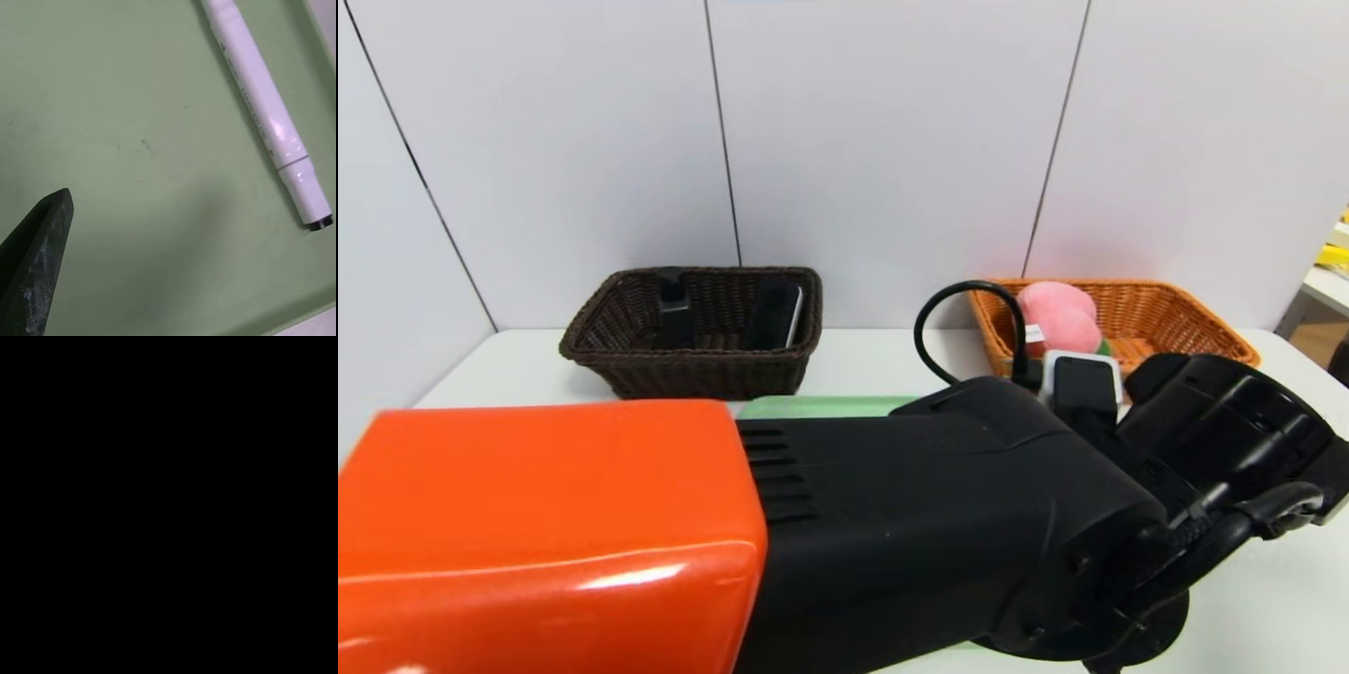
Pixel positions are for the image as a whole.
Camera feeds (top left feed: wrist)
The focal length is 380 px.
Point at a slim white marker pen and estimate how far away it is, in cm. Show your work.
Location: (262, 111)
Edges: (252, 119), (284, 103)
Size in pixels = √((284 - 252)² + (119 - 103)²) = 36 px
True size ≈ 1.8 cm
Depth = focal length · true size / size in pixels = 380 · 1.8 / 36 = 19.0 cm
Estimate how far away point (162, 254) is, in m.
0.20
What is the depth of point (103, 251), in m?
0.19
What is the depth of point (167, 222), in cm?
19.8
